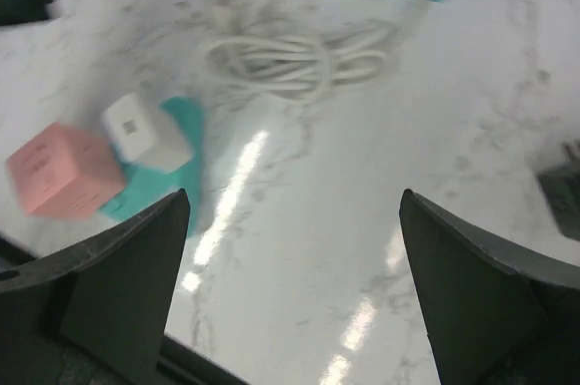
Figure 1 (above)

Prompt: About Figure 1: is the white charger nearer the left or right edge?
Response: left

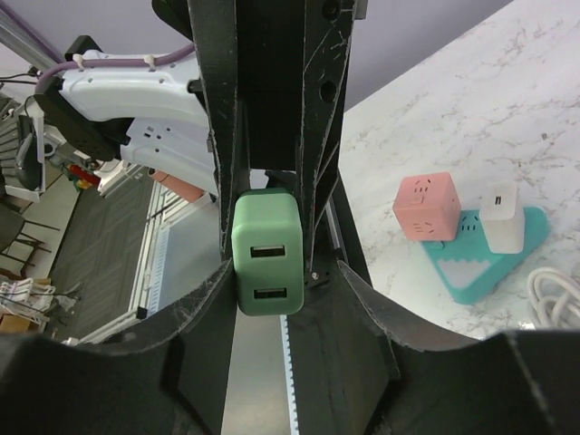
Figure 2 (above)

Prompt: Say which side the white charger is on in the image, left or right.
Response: right

